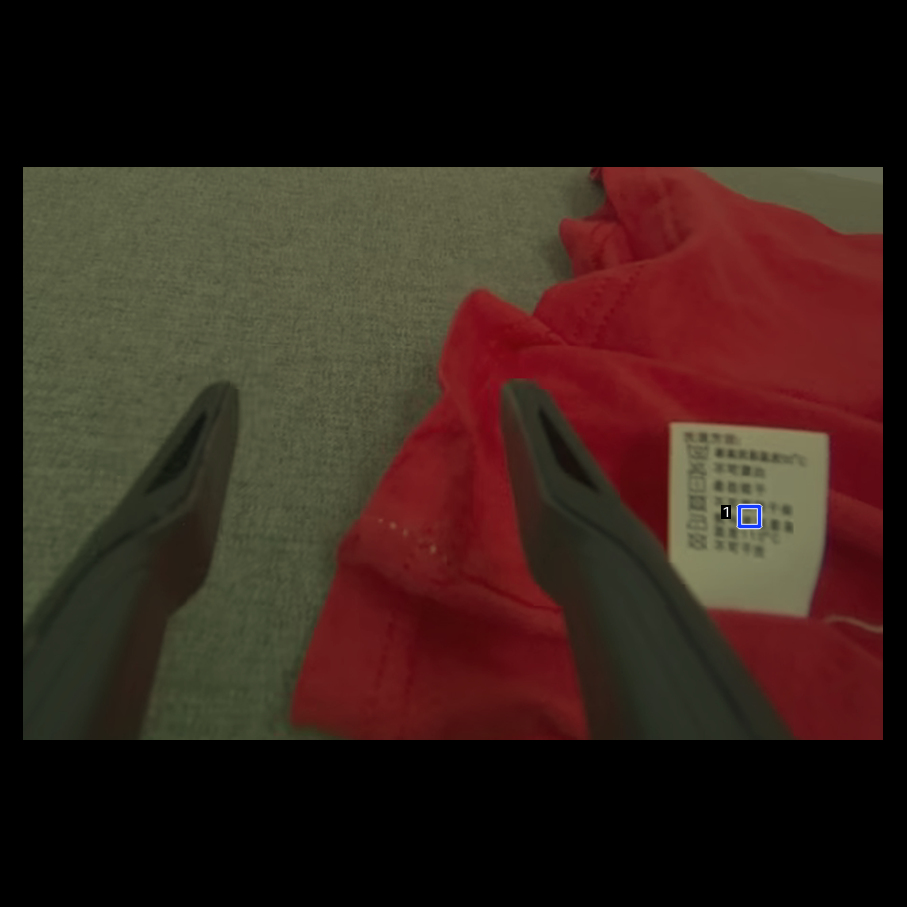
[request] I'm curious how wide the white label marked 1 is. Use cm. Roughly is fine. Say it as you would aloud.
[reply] three centimetres
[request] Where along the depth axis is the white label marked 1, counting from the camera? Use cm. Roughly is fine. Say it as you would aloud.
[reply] eleven centimetres
